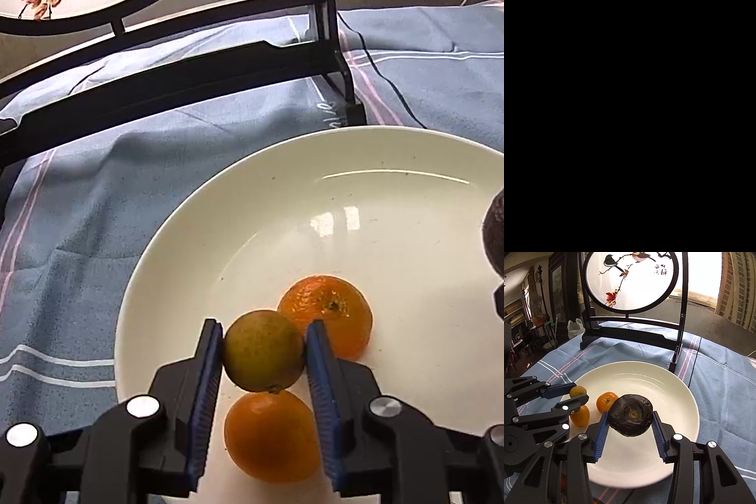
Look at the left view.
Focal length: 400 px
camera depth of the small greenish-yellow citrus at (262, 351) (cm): 11
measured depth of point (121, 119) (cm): 33
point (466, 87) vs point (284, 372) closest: point (284, 372)
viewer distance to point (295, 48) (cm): 31
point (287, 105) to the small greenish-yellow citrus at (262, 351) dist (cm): 29
